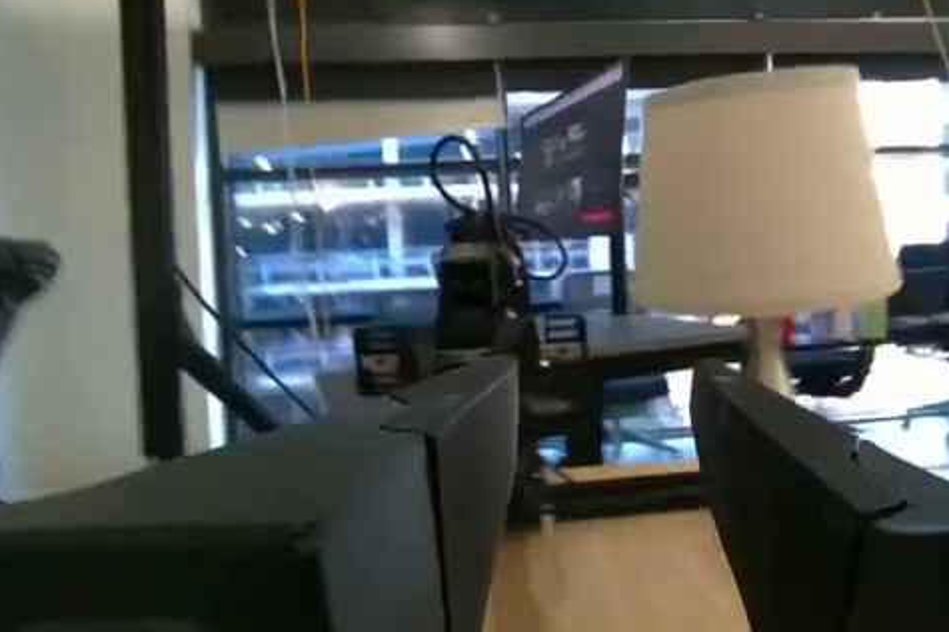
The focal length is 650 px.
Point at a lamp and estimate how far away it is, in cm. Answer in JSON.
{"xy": [764, 245], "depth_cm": 55.0}
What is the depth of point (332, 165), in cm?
346.8
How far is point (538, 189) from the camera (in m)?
1.518
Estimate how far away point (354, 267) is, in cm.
350.2
